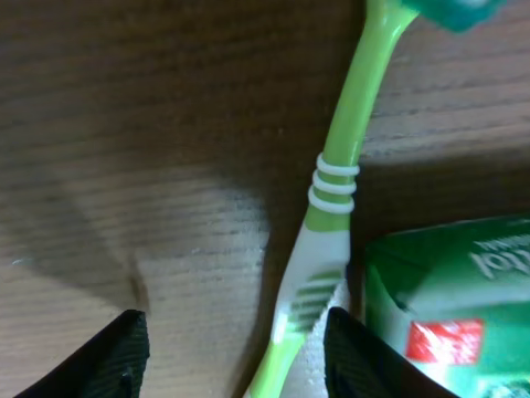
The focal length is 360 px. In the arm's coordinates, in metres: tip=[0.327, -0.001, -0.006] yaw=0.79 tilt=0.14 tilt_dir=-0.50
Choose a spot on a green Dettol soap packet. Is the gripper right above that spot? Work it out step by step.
Green Dettol soap packet: pixel (473, 280)
Going straight down, the gripper lands at: (222, 309)
Offset right in the picture ≈ 0.047 m
Offset up in the picture ≈ 0.031 m
Picture right, in the arm's axes = (cos(yaw), sin(yaw)) = (cos(0.79), sin(0.79)) = (0.704, 0.710)
Picture up, in the arm's axes = (-sin(yaw), cos(yaw)) = (-0.710, 0.704)
Move = offset right × picture right + offset up × picture up = 0.047 × (0.704, 0.710) + 0.031 × (-0.710, 0.704) = (0.011, 0.055) m
Target = tip + move = (0.327, -0.001) + (0.011, 0.055) = (0.338, 0.054) m
Distance to move = √(0.011² + 0.055²) = 0.056 m
Lined up (within 0.02 m)? 0.056 ≥ 0.02, so no
